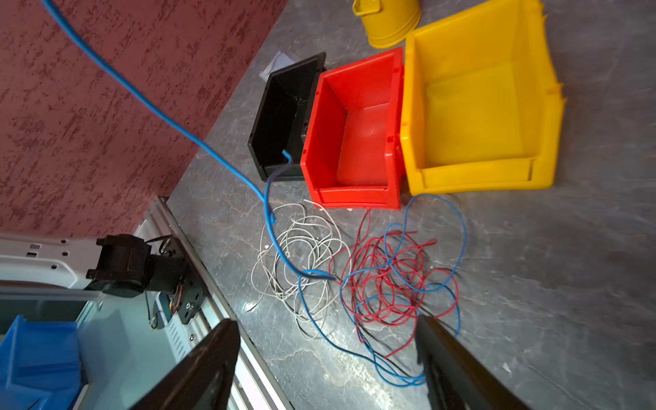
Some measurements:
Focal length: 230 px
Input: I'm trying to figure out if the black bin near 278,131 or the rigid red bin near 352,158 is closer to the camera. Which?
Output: The rigid red bin.
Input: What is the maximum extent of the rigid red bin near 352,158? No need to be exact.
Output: 7 inches.
